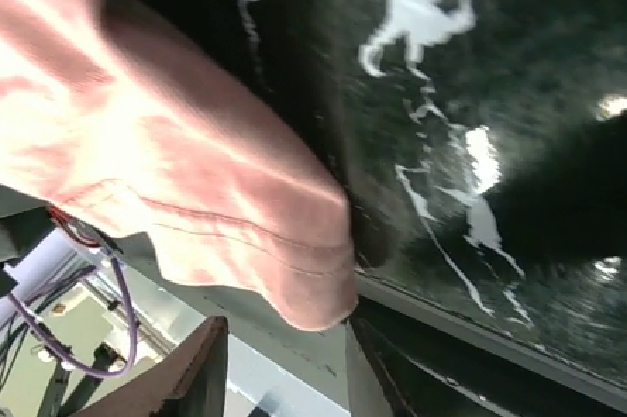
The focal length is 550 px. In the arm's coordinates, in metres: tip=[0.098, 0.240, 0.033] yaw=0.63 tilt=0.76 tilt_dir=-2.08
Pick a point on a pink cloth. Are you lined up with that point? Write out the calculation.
Pink cloth: pixel (27, 73)
Where the gripper would land, going straight down: (289, 324)
Gap right in the image: about -0.063 m
Gap up in the image: about 0.058 m
Image right, in the arm's axes = (cos(yaw), sin(yaw)) = (cos(0.63), sin(0.63)) = (0.808, 0.589)
Image up, in the arm's axes = (-sin(yaw), cos(yaw)) = (-0.589, 0.808)
Move = gap right * image right + gap up * image up = -0.063 * (0.808, 0.589) + 0.058 * (-0.589, 0.808) = (-0.085, 0.010) m
New position = tip + move = (0.098, 0.240) + (-0.085, 0.010) = (0.013, 0.250) m
Length of the move = sqrt((-0.085)^2 + 0.010^2) = 0.086 m
Lined up (within 0.02 m)? 0.086 >= 0.02, so no
